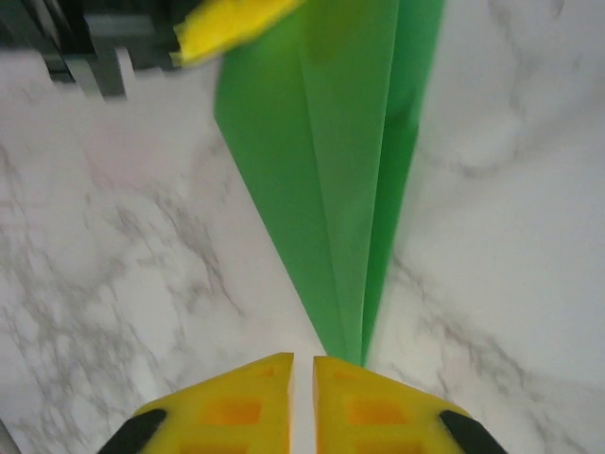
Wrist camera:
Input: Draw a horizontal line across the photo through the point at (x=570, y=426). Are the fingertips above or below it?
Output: Above
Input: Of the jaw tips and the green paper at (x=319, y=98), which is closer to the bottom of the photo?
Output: The jaw tips
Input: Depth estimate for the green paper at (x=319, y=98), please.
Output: Roughly 14.0cm
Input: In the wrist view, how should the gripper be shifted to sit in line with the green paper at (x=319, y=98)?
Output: Right by 0.5cm, then up by 5.8cm
